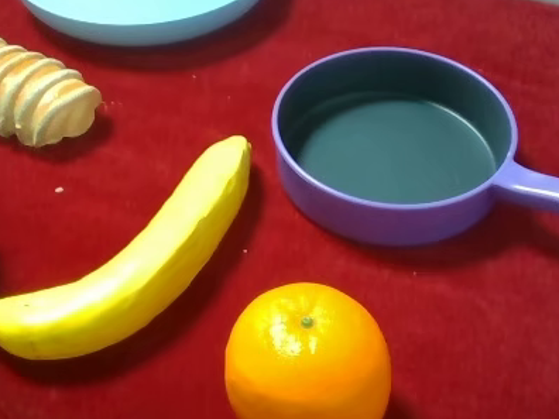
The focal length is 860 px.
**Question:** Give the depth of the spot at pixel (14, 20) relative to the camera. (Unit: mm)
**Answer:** approx. 642 millimetres

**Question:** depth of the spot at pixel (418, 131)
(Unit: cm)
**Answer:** approx. 56.0 centimetres

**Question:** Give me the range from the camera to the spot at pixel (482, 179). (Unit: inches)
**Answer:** approx. 20.8 inches

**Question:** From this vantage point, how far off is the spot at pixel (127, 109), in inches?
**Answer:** approx. 22.7 inches

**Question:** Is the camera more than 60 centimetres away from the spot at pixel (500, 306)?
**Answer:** no

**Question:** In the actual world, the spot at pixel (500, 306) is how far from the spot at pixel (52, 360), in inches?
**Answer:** approx. 9.4 inches

